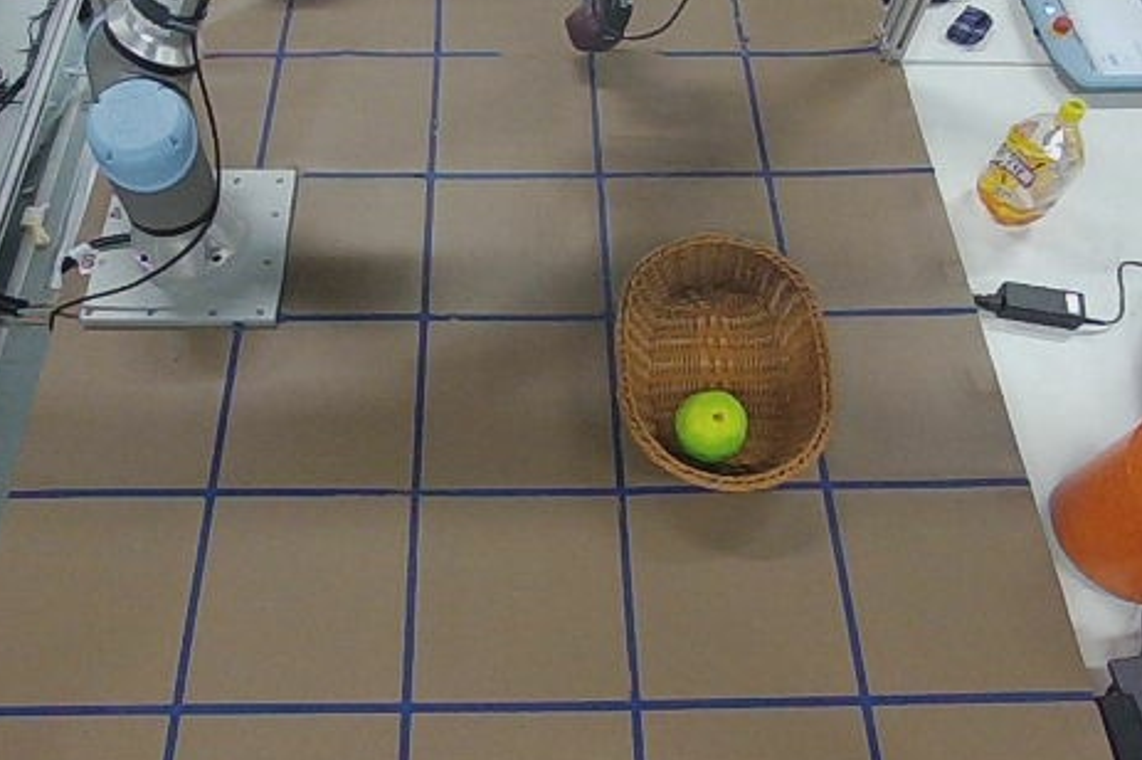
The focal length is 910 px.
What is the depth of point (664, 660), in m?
0.968
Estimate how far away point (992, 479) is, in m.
1.060
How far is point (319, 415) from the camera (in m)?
1.114
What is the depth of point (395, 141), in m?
1.335
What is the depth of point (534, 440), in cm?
109.4
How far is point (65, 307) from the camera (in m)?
1.195
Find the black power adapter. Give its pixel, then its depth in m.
(1012, 299), 1.260 m
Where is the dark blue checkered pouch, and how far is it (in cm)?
(970, 25), 152.3 cm
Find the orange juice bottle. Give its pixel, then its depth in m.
(1032, 164), 1.261 m
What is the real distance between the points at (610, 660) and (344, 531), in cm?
32.9
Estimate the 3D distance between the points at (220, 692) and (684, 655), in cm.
49.0
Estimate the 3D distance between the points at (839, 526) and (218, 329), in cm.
79.9
